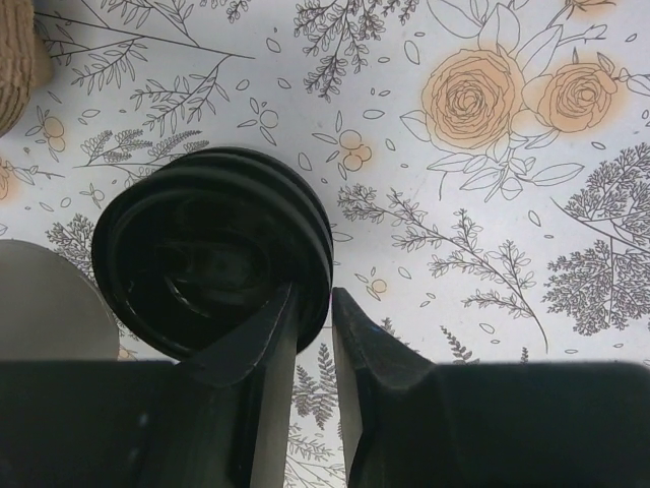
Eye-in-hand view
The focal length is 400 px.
Estimate how far from the lens the point at (297, 34) is. I need it in cm. Roughly is fine.
16 cm.
From the camera, how far is the point at (63, 72) (cm)? Roughly is fine.
18 cm.
Report the depth value at the point at (192, 163). I need it in cm. Roughly is fine.
15 cm.
Depth to the point at (454, 102), please. I need it in cm. Roughly is fine.
16 cm.
